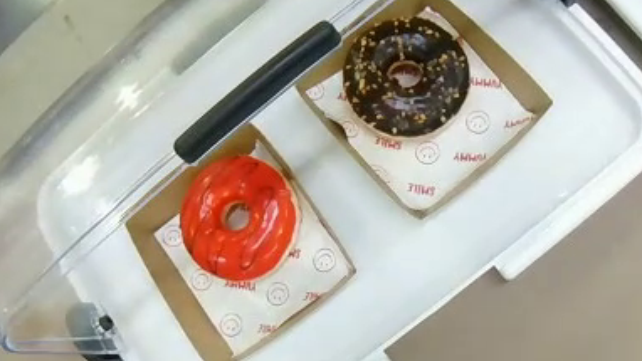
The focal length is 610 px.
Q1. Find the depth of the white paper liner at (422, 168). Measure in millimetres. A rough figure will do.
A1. 442

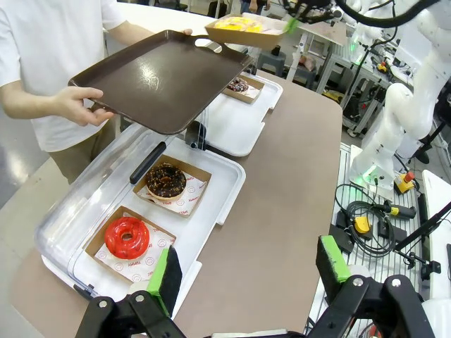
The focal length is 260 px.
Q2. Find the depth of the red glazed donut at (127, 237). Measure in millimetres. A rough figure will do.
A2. 485

